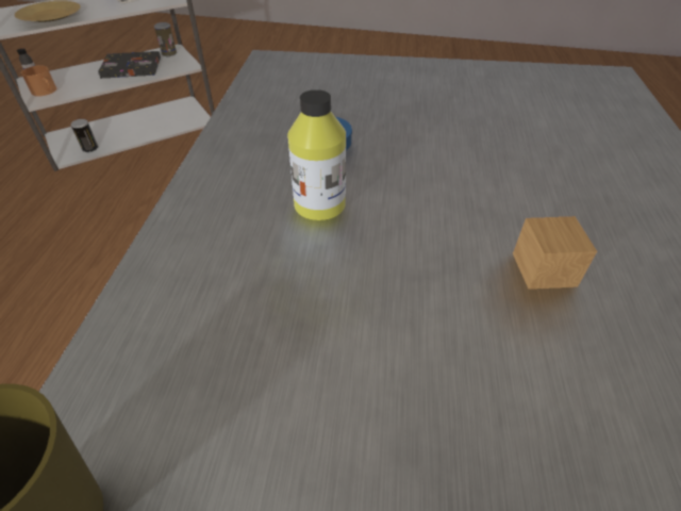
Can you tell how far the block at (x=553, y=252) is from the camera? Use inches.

16.2

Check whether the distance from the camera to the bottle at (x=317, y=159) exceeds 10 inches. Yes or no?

yes

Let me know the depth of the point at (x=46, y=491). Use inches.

9.2

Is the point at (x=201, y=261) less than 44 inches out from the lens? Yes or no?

yes

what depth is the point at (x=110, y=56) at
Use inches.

76.7

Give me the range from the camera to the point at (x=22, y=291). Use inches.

56.0

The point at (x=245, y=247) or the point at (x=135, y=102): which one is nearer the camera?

point at (x=245, y=247)

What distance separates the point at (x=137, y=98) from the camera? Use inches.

90.7

